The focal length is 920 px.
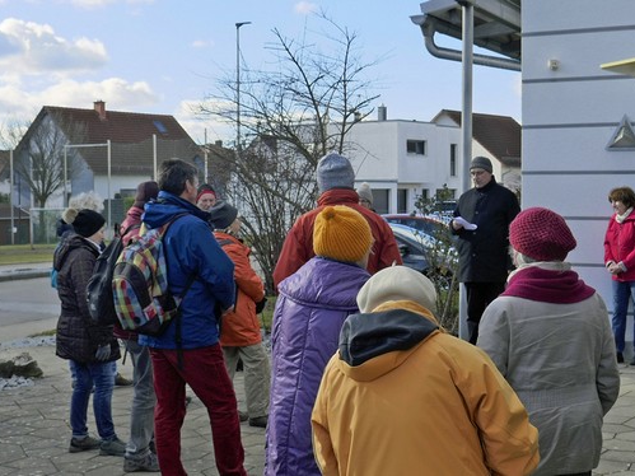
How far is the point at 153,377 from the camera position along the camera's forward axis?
5679 millimetres

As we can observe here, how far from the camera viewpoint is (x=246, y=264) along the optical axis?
22.0ft

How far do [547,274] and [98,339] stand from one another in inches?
146

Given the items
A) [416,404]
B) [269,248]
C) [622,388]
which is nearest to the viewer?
[416,404]

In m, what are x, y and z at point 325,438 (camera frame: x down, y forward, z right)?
(0.67, 3.10, 0.03)

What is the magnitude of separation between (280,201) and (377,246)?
8730 millimetres

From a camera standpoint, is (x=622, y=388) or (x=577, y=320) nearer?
(x=577, y=320)

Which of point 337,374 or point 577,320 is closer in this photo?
point 337,374

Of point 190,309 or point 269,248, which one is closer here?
point 190,309

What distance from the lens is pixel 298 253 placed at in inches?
209

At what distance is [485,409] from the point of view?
2.83 metres

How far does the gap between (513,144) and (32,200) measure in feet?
106

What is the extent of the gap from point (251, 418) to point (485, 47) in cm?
726

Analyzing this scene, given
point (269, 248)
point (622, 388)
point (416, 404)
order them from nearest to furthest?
point (416, 404) < point (622, 388) < point (269, 248)

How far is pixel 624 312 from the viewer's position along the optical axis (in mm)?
8945

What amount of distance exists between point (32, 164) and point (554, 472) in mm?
53951

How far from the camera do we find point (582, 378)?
12.0 ft

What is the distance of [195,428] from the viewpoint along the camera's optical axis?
7171 mm

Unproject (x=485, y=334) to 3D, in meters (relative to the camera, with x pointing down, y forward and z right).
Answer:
(0.38, 3.64, 0.67)

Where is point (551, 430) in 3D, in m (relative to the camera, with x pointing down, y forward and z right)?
(0.76, 3.59, 0.93)

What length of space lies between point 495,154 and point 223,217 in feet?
180

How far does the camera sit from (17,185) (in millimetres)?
59145

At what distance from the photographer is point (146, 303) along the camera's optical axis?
16.6 ft
